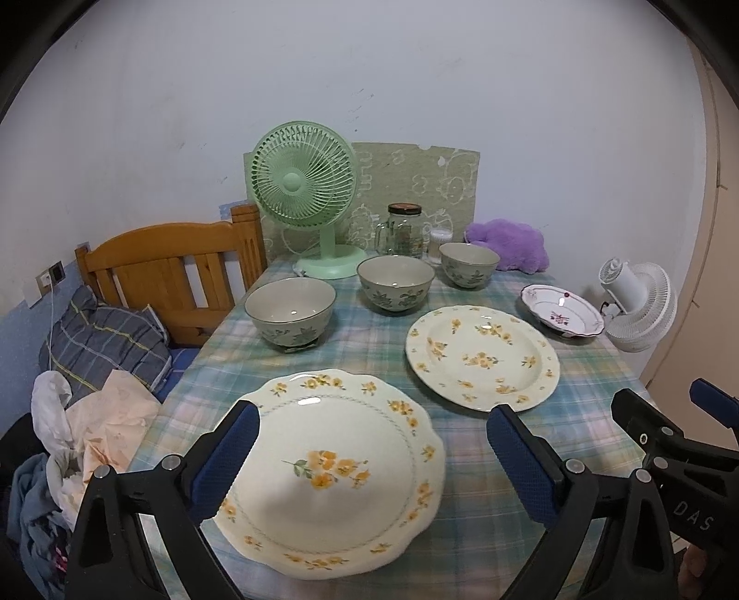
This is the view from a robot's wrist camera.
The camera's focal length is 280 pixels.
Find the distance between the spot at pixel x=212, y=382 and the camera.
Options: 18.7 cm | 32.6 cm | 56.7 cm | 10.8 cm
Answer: 32.6 cm
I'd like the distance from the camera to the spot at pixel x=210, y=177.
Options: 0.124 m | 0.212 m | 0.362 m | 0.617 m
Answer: 0.617 m
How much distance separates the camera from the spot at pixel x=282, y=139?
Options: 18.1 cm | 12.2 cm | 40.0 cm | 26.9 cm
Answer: 40.0 cm
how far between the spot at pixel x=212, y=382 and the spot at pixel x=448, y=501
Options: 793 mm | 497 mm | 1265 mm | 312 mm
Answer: 312 mm
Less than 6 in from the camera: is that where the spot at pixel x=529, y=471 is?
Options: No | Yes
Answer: Yes
